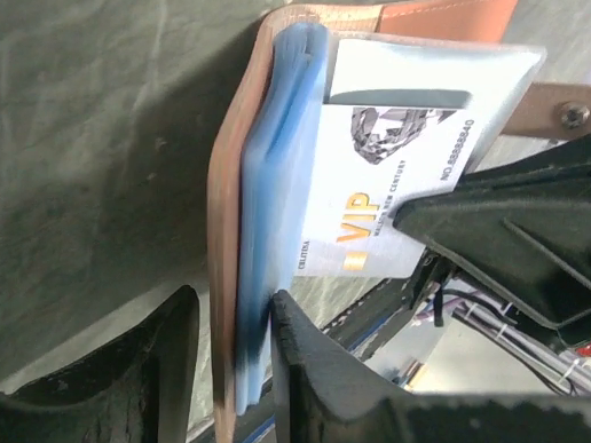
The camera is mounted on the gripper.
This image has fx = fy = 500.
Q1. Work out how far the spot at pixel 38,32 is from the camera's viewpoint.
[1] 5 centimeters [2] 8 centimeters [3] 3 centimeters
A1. 2

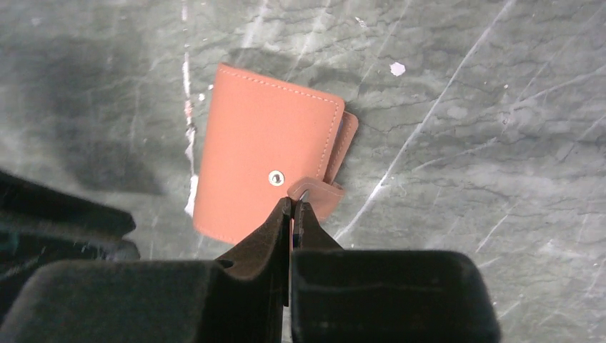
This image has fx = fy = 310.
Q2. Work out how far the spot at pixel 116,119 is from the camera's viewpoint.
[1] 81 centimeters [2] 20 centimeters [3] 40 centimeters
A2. 2

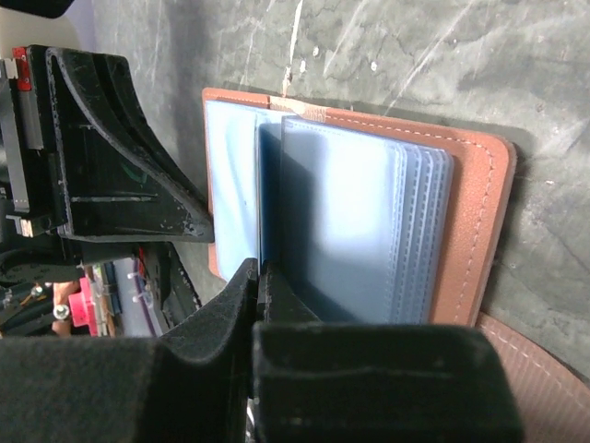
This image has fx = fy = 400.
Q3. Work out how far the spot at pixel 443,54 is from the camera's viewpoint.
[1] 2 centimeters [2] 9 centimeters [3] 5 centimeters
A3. 2

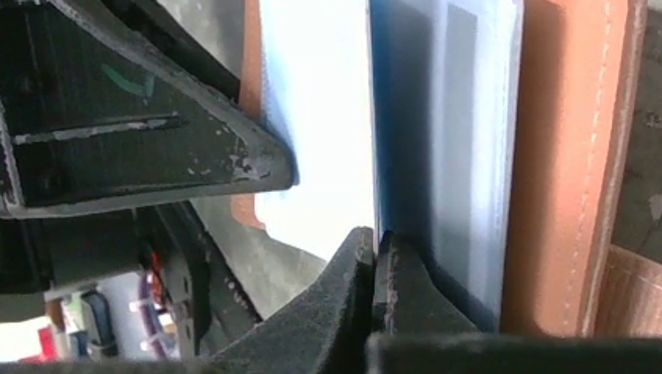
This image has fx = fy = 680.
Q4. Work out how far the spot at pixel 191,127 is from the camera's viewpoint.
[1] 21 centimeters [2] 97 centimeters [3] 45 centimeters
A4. 1

